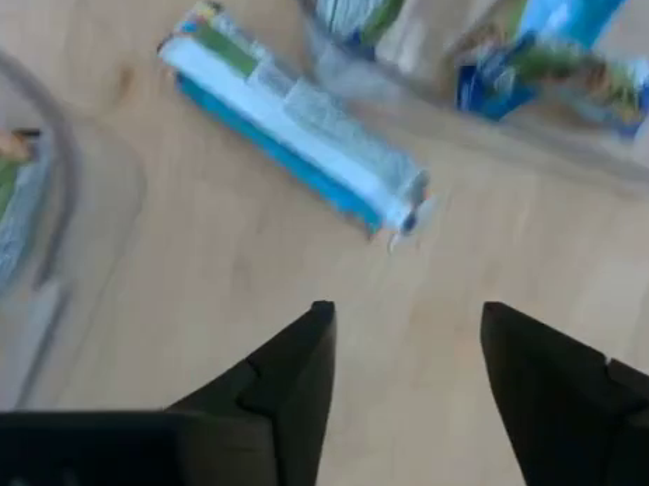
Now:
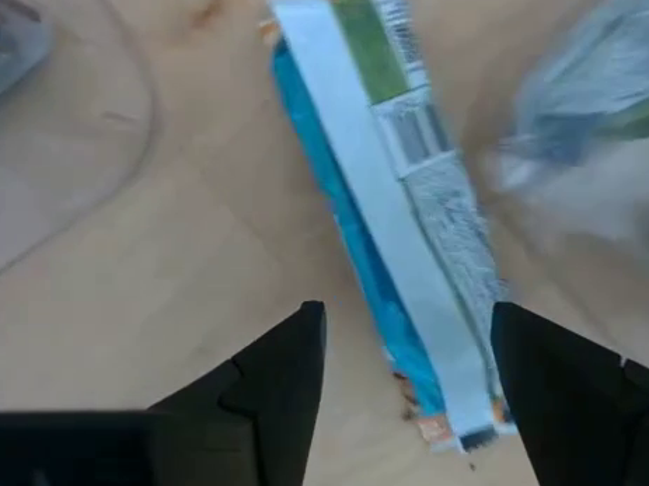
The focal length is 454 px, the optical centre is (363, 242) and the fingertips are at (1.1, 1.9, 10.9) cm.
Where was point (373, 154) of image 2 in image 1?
[264, 105]
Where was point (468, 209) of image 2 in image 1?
[329, 103]
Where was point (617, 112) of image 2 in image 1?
[365, 23]
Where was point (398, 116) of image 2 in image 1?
[262, 77]
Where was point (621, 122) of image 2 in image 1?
[369, 28]
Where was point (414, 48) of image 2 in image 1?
[248, 36]
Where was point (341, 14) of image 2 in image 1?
[203, 41]
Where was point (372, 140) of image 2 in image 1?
[258, 98]
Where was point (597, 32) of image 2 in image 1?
out of view
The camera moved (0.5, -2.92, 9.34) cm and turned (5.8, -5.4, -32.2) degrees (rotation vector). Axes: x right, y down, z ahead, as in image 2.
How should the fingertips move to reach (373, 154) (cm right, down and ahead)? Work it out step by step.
Same point in image 1: (264, 105)
Lens distortion: small, but the parallax is too slight for a reliable depth
Estimated depth ≈ 12.2 cm
Right of the camera = (x − centre x) × depth ÷ focal length = (373 − 363) × 12.2 ÷ 454 = 0.3 cm
Down from the camera = (y − centre y) × depth ÷ focal length = (154 − 242) × 12.2 ÷ 454 = -2.4 cm
Offset = (right, down, depth) − fingertips = (0.3, -2.4, 12.2) − (1.1, 1.9, 10.9) = (-0.8, -4.3, 1.3) cm
Between the fingers? no
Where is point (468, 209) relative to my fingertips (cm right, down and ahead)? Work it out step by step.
Same point in image 1: (329, 103)
Lens distortion: small
Corrected for the turn = (329, 103) rotated by (-5.8, 5.4, 32.2) degrees = (435, 164)
Parallax in y = 164 − 209 = -45 px
Pixels from centre = 164 − 242 = -78 px
Depth = (focal length × move down − pixels from centre × move ahead) ÷ parallax = (454 × (-2.92) − (-78) × 9.34) ÷ (-45) = (-1325.68 − (-728.52)) ÷ (-45) = -597.16 ÷ (-45) = 13.3 cm
Right of the camera = (x − centre x) × depth ÷ focal length = (468 − 363) × 13.3 ÷ 454 = 3.1 cm
Down from the camera = (y − centre y) × depth ÷ focal length = (209 − 242) × 13.3 ÷ 454 = -1.0 cm
Offset = (right, down, depth) − fingertips = (3.1, -1.0, 13.3) − (1.1, 1.9, 10.9) = (2.0, -2.9, 2.4) cm
Between the fingers? no
